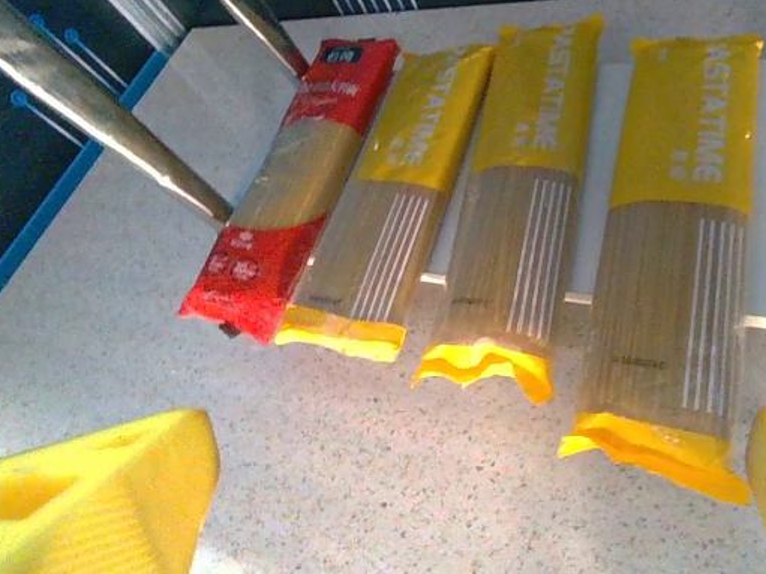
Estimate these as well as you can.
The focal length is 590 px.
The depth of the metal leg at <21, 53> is 34.0 centimeters.
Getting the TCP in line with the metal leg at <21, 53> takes 26.6 centimeters left and 1.0 centimeters up.
